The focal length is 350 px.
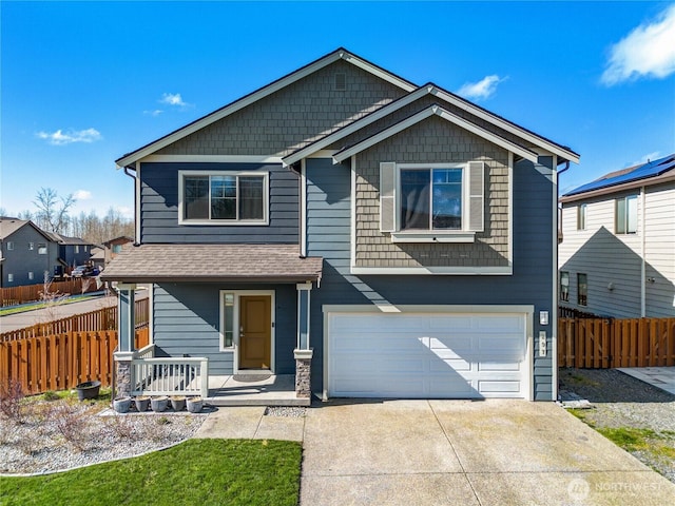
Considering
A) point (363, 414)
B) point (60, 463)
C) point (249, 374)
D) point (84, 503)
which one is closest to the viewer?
point (84, 503)

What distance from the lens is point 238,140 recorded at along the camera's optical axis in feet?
29.6

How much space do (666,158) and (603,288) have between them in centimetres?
602

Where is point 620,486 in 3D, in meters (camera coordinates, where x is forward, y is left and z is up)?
(4.80, -3.84, -3.17)

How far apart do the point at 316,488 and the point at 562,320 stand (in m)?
8.33

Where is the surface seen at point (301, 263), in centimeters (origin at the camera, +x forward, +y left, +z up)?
(779, 80, -22)

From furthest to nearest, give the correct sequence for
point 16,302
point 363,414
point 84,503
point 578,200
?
1. point 16,302
2. point 578,200
3. point 363,414
4. point 84,503

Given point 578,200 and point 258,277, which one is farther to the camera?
point 578,200

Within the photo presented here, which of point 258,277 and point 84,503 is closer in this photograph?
point 84,503

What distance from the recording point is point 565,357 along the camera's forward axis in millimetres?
9953

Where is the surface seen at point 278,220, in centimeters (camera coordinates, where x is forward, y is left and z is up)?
(889, 147, 81)

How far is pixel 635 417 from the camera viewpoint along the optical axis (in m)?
6.93

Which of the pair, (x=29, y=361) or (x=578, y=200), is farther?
(x=578, y=200)

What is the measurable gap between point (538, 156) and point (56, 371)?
12042mm

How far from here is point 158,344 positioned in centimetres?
878

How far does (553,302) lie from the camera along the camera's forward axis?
7.80 m

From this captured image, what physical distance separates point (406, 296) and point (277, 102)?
5913 mm

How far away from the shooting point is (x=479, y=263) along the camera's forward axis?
764cm

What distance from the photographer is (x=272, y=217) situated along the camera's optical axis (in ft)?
29.1

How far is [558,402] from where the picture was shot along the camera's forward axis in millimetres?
7688

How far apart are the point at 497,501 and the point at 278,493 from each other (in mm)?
2790

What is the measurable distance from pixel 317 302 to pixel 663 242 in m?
11.8

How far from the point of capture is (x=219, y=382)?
8305 millimetres
